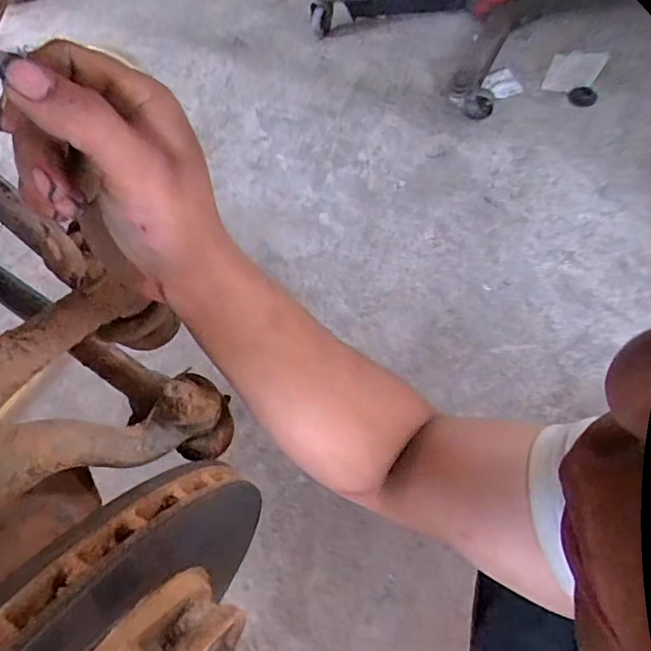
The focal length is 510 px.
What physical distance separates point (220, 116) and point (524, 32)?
33.64 inches

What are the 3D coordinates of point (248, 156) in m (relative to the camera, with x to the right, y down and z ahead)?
(-0.181, -0.399, 1.199)

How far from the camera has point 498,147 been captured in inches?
45.55

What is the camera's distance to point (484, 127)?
118.7cm

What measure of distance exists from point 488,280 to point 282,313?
73.4 centimetres

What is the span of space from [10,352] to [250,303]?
122 millimetres

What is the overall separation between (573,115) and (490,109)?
0.195m

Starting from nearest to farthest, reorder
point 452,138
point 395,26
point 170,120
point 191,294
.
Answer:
1. point 170,120
2. point 191,294
3. point 452,138
4. point 395,26

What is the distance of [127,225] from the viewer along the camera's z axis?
20.8 cm

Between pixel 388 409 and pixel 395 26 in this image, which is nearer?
pixel 388 409

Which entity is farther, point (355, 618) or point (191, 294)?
point (355, 618)

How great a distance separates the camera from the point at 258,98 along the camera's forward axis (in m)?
1.317

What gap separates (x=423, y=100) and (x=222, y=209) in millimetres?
590

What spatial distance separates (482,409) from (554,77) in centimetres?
92.5

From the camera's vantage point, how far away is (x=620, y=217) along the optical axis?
101.7 centimetres

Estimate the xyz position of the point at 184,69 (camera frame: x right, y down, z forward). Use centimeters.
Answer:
(-38.5, -69.7, 138.1)

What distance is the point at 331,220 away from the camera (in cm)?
106.9

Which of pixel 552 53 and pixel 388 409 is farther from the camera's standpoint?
pixel 552 53

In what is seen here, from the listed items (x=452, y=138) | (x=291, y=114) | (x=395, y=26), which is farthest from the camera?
(x=395, y=26)

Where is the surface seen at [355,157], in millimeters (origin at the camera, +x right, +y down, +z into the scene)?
(69, -392, 1181)

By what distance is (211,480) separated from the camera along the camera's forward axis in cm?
27.6

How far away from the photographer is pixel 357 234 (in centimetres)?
103.5

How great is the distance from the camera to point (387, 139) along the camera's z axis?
1.194m
